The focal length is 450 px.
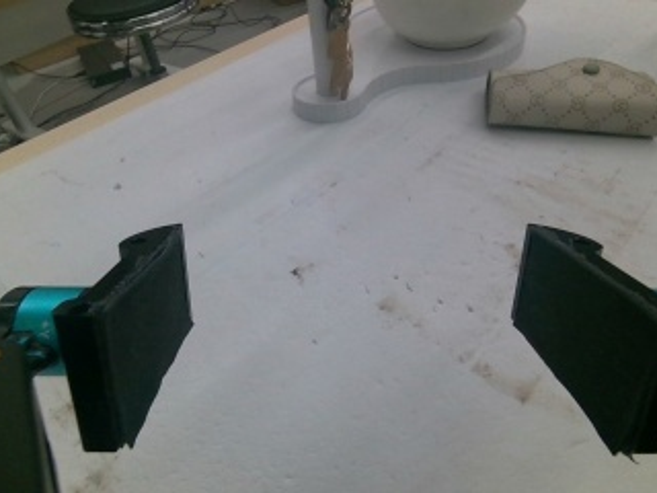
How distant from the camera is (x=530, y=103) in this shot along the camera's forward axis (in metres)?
0.297

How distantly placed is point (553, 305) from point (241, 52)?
1.445 feet

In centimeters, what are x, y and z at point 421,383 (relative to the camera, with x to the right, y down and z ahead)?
(3.9, 5.7, 18.8)

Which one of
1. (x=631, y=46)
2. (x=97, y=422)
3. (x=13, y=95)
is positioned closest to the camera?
(x=97, y=422)

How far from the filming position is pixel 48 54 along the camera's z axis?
1.962 meters

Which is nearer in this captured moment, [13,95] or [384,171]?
[384,171]

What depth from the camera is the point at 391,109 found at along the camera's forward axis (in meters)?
0.346

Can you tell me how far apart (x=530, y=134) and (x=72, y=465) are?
322 mm

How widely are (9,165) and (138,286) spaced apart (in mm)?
346

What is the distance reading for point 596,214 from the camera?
0.251 meters

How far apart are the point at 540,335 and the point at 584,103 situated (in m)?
0.249

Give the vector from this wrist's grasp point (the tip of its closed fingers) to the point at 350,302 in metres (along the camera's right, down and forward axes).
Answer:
(0.005, 0.020, 0.106)

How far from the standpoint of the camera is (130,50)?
6.275 feet

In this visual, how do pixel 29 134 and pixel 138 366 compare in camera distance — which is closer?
pixel 138 366

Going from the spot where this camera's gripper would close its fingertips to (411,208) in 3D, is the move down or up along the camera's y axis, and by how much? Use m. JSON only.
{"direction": "up", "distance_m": 0.030}

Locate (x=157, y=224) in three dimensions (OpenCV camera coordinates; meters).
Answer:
(-0.106, -0.013, 0.270)

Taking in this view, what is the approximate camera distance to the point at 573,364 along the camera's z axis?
0.291 feet

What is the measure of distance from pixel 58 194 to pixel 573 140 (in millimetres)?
352

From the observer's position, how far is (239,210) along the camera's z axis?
27.5cm

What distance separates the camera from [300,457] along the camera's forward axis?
170 millimetres

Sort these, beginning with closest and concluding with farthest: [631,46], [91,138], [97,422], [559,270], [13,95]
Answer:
1. [97,422]
2. [559,270]
3. [91,138]
4. [631,46]
5. [13,95]

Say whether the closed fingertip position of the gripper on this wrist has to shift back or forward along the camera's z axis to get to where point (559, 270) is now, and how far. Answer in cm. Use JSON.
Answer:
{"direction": "back", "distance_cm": 2.0}

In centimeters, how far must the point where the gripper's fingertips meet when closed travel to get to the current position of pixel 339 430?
9.1

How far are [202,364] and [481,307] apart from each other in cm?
13.3

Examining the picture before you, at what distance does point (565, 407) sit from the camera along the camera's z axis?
17.8 cm

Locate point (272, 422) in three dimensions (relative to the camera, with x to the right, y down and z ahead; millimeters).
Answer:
(-23, 72, 180)

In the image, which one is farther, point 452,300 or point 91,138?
point 91,138
